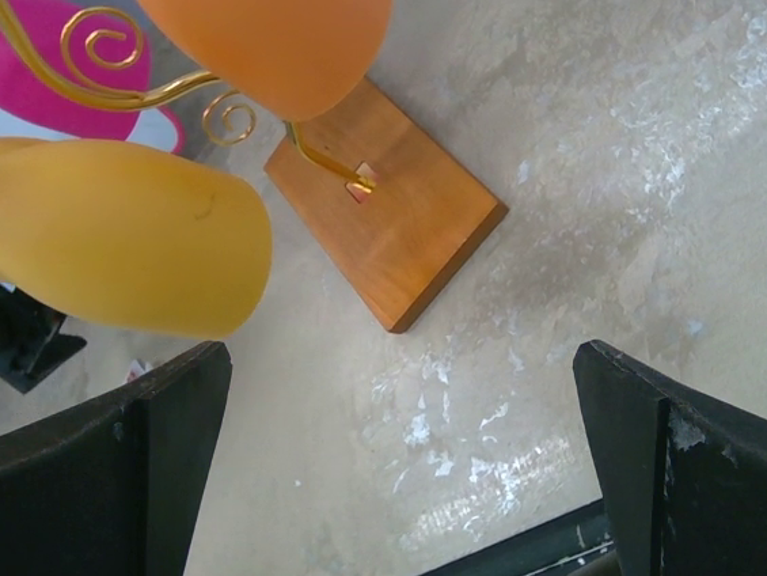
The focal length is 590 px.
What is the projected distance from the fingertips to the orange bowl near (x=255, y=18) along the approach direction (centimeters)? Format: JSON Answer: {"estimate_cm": 13.5}
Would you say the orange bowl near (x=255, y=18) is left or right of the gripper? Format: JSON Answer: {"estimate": "left"}
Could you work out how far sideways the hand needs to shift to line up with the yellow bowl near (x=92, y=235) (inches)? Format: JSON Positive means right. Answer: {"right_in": -4.4}
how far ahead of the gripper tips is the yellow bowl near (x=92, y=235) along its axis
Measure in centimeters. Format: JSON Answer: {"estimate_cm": 6.7}
